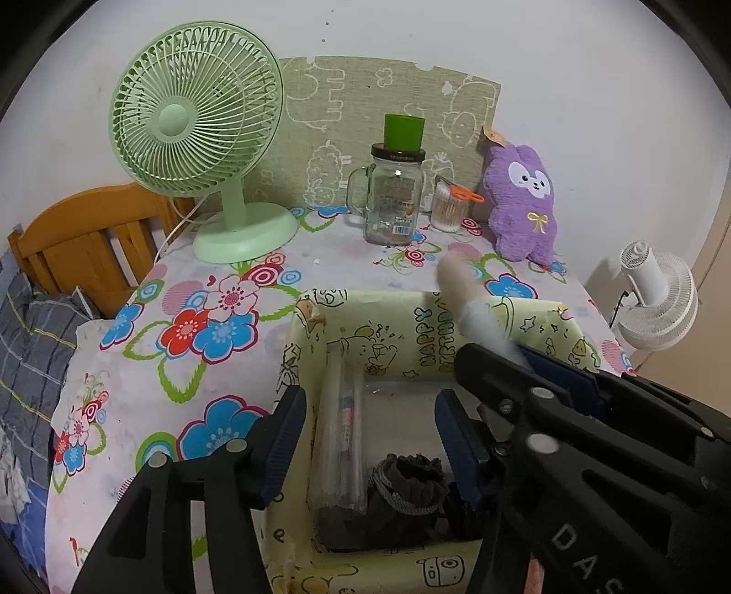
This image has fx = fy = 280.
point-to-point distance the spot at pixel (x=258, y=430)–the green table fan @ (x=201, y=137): 27.7 centimeters.
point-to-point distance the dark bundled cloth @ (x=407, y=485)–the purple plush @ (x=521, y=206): 42.0 centimeters.
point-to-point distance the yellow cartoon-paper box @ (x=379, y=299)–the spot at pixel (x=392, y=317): 1.5 centimeters.
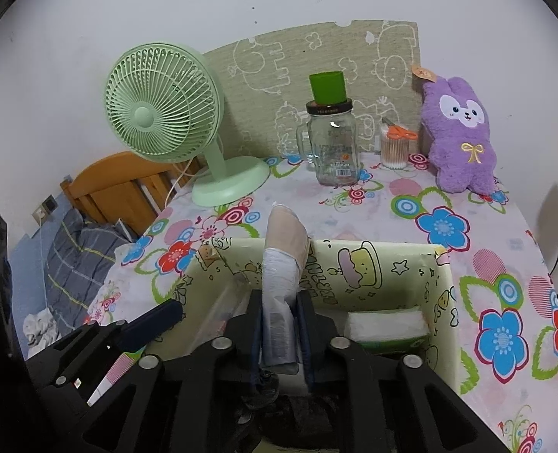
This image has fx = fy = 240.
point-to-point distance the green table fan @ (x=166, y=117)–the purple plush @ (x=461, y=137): 44.6 centimeters.
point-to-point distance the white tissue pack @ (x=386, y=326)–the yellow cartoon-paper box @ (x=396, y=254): 5.1 centimeters.
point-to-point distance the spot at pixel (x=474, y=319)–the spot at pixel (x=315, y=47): 48.8 centimeters.
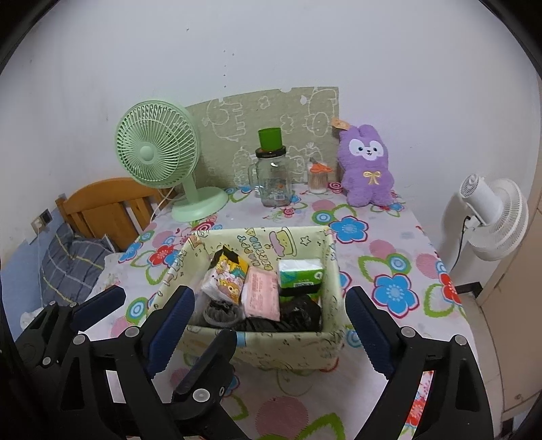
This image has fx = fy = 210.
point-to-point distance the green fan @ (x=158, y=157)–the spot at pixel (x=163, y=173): 4.2 centimeters.
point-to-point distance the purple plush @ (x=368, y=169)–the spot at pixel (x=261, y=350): 43.6 centimeters.
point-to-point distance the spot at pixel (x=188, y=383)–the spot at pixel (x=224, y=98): 61.0 centimeters.
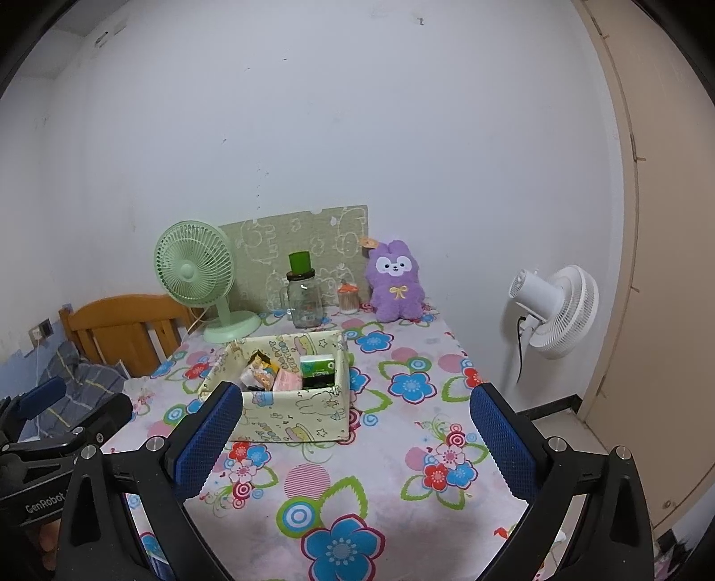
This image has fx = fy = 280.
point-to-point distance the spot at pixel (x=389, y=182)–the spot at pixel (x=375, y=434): 62.1 centimeters.
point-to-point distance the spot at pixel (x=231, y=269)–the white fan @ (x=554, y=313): 84.4 centimeters.
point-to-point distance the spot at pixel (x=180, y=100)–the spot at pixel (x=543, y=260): 131.0 centimeters.
